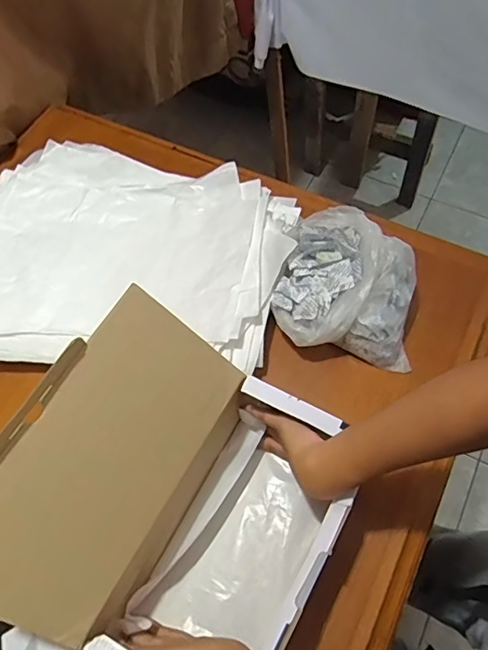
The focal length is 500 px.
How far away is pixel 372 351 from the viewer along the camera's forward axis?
1.926 ft

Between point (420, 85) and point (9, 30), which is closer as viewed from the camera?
point (9, 30)

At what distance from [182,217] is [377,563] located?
19.35 inches

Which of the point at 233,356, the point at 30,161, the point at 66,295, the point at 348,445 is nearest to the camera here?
the point at 348,445

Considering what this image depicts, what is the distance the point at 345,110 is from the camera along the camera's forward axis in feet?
4.638

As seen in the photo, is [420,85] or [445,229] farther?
[445,229]

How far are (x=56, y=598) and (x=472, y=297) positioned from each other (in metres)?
0.570

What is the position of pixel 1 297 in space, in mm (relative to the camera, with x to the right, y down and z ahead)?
(-302, -32, 653)

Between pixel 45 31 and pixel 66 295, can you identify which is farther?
pixel 45 31

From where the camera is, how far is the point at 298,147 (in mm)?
1621

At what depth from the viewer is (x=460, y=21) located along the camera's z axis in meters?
0.756

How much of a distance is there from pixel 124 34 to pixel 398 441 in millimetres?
783

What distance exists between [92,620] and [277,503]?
21.1cm

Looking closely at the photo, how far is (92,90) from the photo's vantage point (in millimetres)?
894

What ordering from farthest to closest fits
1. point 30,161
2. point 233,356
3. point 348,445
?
1. point 30,161
2. point 233,356
3. point 348,445

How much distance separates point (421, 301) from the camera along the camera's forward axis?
654 millimetres

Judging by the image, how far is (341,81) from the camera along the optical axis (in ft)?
2.923

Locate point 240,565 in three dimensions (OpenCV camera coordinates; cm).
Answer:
(-0.2, 25.0, 50.6)

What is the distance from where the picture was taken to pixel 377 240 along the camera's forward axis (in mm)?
583

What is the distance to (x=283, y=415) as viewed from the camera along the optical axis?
1.596ft

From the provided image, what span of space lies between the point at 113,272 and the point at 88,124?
309 millimetres

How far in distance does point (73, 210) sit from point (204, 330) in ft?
0.904

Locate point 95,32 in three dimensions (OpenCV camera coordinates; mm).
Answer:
(-226, -448, 816)
